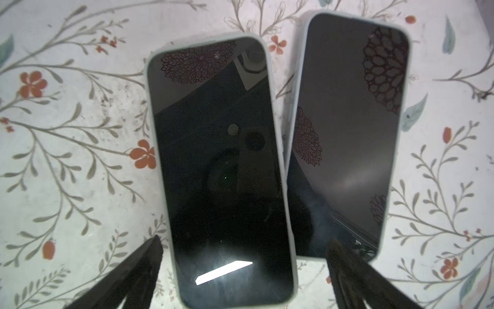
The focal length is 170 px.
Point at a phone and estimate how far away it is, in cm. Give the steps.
Pixel: (218, 135)
Opposite edges: (163, 182), (283, 165)
Span in pixels = sqrt((283 - 163)**2 + (182 - 165)**2) = 121 px
True span ~ 7.2 cm
Depth = focal length * true span / span in pixels = 170 * 7.2 / 121 = 10.1 cm
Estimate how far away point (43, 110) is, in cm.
10.4
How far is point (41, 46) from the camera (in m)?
0.103
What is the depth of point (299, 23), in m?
0.119
